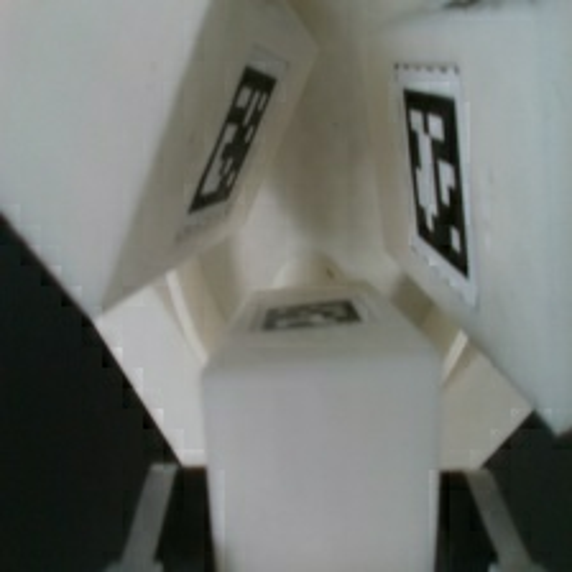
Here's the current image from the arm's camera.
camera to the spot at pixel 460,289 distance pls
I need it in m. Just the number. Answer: 0.081
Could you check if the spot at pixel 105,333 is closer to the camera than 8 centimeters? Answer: no
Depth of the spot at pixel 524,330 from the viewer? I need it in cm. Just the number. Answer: 6.3
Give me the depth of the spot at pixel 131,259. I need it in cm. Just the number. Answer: 6.5
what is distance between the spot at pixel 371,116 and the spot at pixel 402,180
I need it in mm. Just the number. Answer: 23
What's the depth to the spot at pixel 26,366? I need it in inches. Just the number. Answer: 6.7
